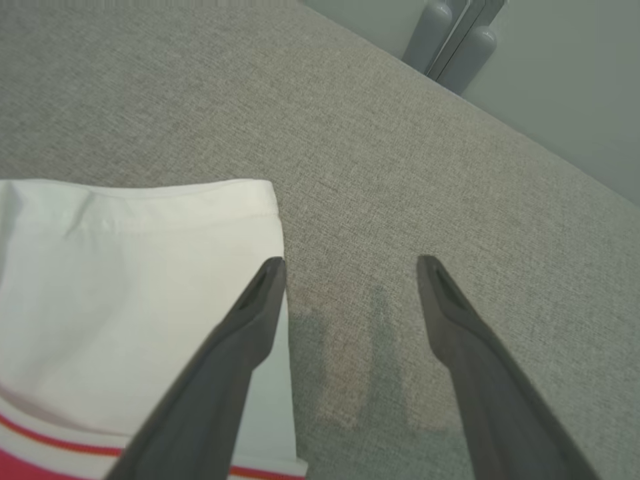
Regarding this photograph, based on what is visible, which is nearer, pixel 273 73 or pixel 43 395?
pixel 43 395

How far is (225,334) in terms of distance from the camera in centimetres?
7.8

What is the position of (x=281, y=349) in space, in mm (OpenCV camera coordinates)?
(-16, 47, 143)

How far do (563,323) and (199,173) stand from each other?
0.206 m

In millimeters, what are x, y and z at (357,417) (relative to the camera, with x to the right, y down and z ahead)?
(16, 77, 142)

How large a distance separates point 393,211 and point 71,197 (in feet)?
0.474

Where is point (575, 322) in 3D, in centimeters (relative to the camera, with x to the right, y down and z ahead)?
(14.2, 4.6, 17.4)

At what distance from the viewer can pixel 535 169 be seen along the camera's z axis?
0.674 ft

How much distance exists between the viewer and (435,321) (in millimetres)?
86

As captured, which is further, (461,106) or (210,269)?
(461,106)

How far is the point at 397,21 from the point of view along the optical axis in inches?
17.60

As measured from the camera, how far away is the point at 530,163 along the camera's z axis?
0.207 metres

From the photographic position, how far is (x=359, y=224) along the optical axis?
0.167 m

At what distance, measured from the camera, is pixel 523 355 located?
0.162 m

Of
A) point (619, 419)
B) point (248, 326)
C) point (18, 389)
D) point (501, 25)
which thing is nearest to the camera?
point (248, 326)

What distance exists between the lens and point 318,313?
0.150 metres

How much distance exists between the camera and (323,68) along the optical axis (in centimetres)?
19.7

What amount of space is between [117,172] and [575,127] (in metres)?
0.567

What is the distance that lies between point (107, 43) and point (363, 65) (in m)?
0.142

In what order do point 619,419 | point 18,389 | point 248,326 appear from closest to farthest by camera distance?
point 248,326
point 18,389
point 619,419

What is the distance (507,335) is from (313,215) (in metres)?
0.117

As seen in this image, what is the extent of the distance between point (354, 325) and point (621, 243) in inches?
7.52

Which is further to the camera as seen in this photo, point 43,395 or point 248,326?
point 43,395
